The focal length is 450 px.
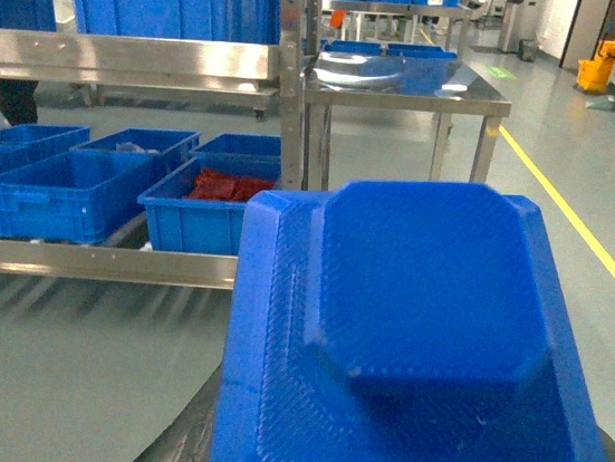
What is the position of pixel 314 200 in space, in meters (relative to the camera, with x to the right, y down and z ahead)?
(0.001, -0.005, 0.073)

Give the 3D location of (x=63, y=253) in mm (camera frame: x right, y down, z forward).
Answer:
(-686, 65, 1313)

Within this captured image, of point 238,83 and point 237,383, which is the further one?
point 238,83

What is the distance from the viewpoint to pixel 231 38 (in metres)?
1.00

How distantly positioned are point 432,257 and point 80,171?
185.0 centimetres

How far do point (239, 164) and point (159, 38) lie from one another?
694 millimetres

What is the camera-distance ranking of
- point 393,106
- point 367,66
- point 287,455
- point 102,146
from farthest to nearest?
point 102,146 > point 367,66 > point 393,106 > point 287,455

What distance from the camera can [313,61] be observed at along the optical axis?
1.56 metres

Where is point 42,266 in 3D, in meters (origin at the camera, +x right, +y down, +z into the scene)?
(-0.754, 0.101, 1.335)

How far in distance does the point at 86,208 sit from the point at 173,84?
0.51 m

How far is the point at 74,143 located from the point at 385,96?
143.7cm

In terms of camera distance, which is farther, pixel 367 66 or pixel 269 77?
pixel 367 66

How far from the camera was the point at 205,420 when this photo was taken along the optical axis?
0.235 feet

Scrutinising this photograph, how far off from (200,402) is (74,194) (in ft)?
4.49

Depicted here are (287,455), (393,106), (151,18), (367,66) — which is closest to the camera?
(287,455)

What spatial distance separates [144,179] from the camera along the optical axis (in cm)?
157.6

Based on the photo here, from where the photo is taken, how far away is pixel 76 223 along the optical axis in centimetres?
133.2

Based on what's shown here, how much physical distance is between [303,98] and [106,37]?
1.527ft

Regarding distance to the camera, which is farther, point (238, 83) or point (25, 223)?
point (25, 223)

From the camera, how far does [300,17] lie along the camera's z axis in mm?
1038

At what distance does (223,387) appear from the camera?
6.9 centimetres

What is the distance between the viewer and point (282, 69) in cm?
111.2

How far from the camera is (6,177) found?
1366mm
